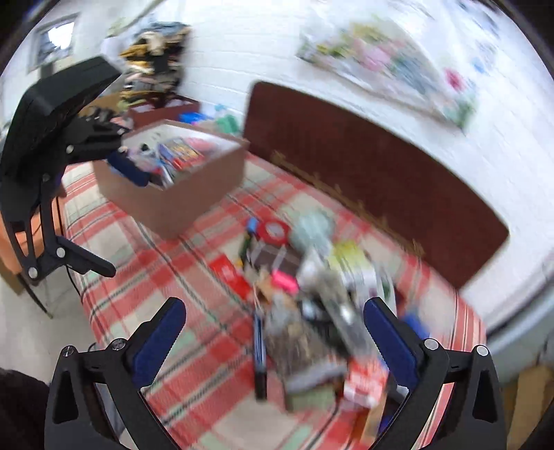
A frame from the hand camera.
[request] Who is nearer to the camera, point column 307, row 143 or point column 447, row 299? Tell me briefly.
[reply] That's point column 447, row 299.
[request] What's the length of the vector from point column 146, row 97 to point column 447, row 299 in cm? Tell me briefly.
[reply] Best guess: 125.5 centimetres.
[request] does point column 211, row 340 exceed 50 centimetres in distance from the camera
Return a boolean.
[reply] False
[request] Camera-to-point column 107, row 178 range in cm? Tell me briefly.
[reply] The depth is 33.3 centimetres.
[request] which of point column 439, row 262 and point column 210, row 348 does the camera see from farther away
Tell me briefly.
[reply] It would be point column 439, row 262.
